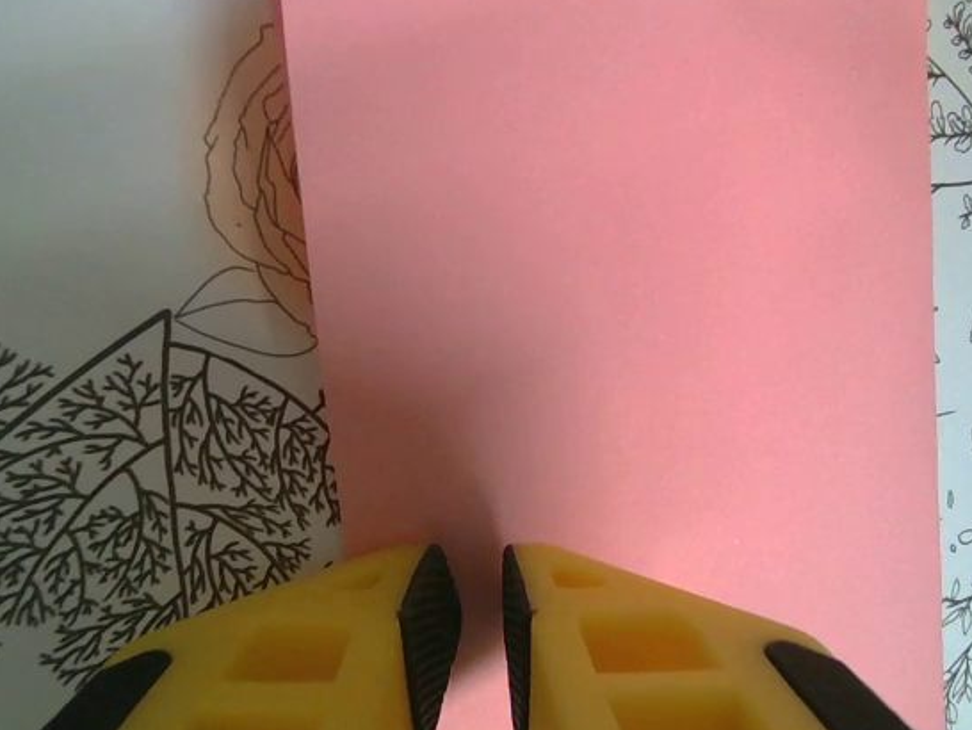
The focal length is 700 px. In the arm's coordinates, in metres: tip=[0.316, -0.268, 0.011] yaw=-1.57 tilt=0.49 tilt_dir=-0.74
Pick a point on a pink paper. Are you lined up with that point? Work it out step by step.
Pink paper: pixel (615, 166)
Spot straight below the gripper: (466, 573)
Gap right in the picture: about 0.020 m
Gap up in the picture: about 0.054 m
Picture right, in the arm's axes = (cos(yaw), sin(yaw)) = (cos(-1.57), sin(-1.57)) = (0.001, -1.000)
Picture up, in the arm's axes = (-sin(yaw), cos(yaw)) = (1.000, 0.001)
Move = gap right * picture right + gap up * picture up = 0.020 * (0.001, -1.000) + 0.054 * (1.000, 0.001) = (0.054, -0.020) m
Target = tip + move = (0.316, -0.268) + (0.054, -0.020) = (0.370, -0.288) m
Distance to move = sqrt(0.054^2 + (-0.020)^2) = 0.058 m
Lined up (within 0.02 m)? 0.058 >= 0.02, so no
